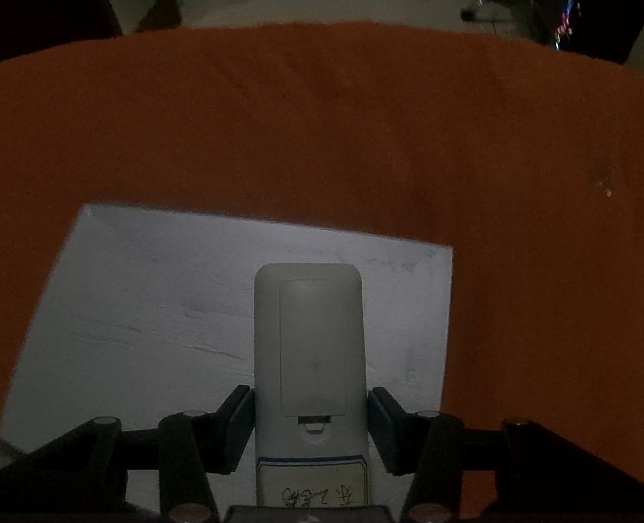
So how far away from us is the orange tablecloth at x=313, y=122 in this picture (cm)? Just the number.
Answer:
46.6
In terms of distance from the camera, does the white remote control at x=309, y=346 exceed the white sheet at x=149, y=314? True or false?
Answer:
false
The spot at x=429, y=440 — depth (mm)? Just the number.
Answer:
82
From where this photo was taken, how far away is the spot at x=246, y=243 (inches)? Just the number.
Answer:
13.4
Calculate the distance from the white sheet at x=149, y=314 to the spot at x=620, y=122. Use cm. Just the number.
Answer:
63.5
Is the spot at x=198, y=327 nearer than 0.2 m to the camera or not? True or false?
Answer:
false
